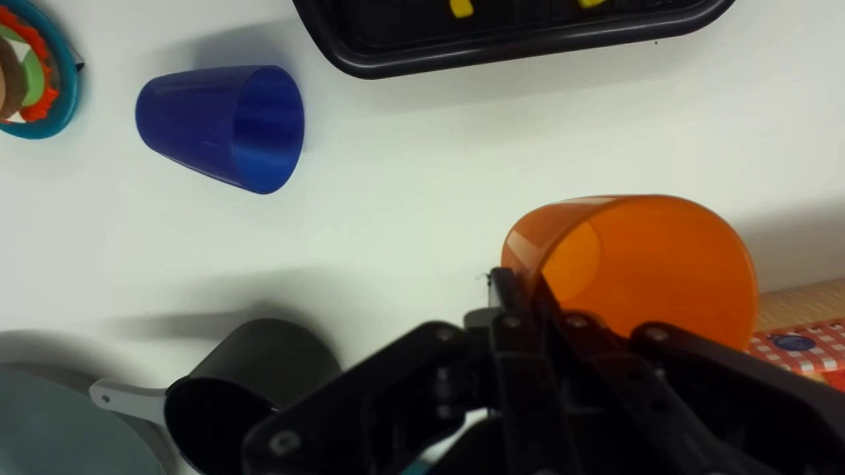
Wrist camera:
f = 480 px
Cutting a strip off one side of this photo to lose the toy burger but keep the orange cup at (641, 259), which side should I cut, left or right?
(a) left
(b) right
-> a
In a depth map where nearer surfaces are rendered brighter, which of the toy burger or the orange cup at (641, 259) would appear darker?
(a) the orange cup
(b) the toy burger
-> b
Which side of the blue cup at (221, 114) is the inner side, facing the orange cup at (641, 259), in the image, right or left?
(a) right
(b) left
-> a
Hauling the toy burger over to the blue cup at (221, 114), which side of the toy burger is the trailing side, right or left?
(a) right
(b) left
-> b
If a flash went off at the camera, which object would its light reach last, the toy burger or the orange cup at (641, 259)?
(a) the toy burger
(b) the orange cup
-> a
